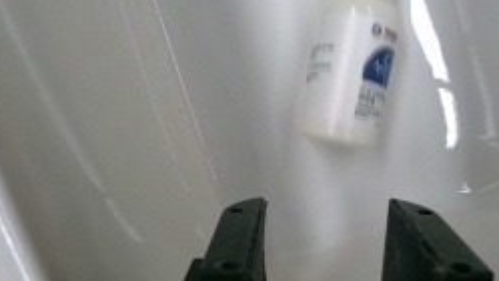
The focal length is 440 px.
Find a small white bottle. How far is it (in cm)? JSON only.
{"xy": [351, 53], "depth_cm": 18.8}
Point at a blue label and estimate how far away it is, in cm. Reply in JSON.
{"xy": [377, 65], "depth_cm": 18.9}
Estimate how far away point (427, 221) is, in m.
0.091
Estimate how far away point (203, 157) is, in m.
0.195
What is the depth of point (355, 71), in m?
0.189
